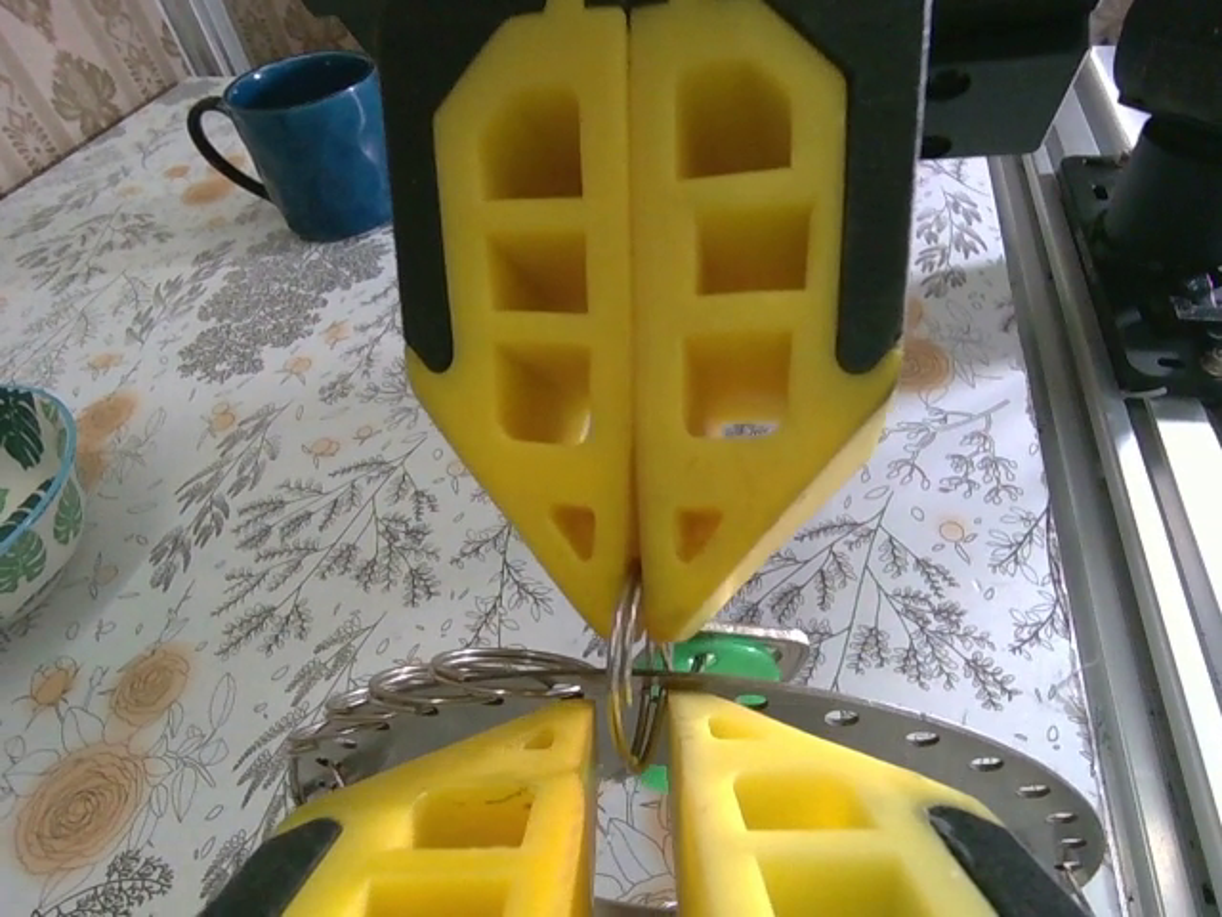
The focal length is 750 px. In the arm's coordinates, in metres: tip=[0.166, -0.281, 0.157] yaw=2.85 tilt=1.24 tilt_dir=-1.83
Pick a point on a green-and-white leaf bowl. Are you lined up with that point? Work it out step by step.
Green-and-white leaf bowl: pixel (27, 577)
Where the gripper would land, going straight down: (631, 732)
Error right in the picture ≈ -0.228 m
Error up in the picture ≈ 0.117 m
Picture right, in the arm's axes = (cos(yaw), sin(yaw)) = (cos(2.85), sin(2.85)) = (-0.958, 0.287)
Picture up, in the arm's axes = (-sin(yaw), cos(yaw)) = (-0.287, -0.958)
Move = error right × picture right + error up × picture up = -0.228 × (-0.958, 0.287) + 0.117 × (-0.287, -0.958) = (0.185, -0.178) m
Goal = tip + move = (0.166, -0.281) + (0.185, -0.178) = (0.351, -0.459) m
Distance to move = √(0.185² + (-0.178)²) = 0.257 m
Lined up (within 0.02 m)? 0.257 ≥ 0.02, so no
